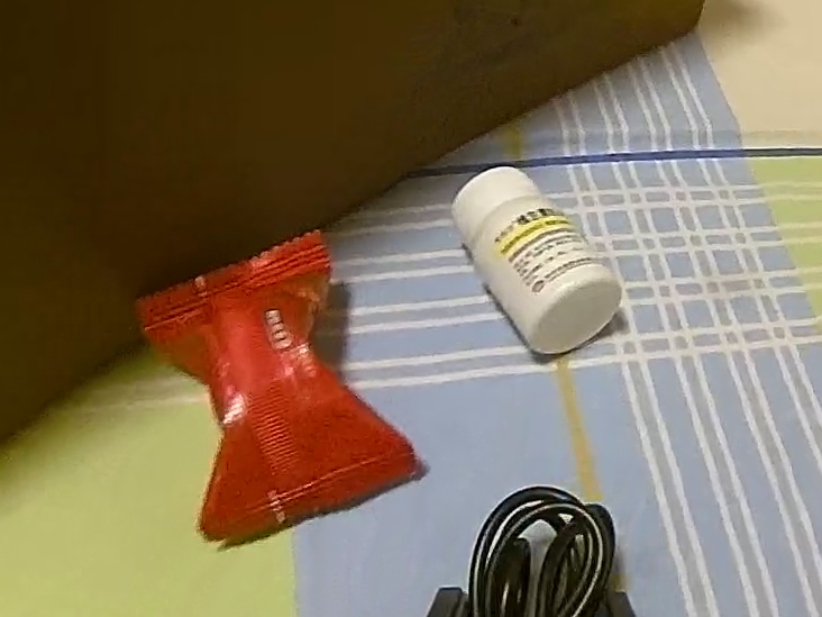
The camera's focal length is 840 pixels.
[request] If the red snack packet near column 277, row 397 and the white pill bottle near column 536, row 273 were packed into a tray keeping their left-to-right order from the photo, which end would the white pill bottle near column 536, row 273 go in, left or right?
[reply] right
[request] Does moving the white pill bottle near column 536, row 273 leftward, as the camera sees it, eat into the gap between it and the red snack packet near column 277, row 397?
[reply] yes
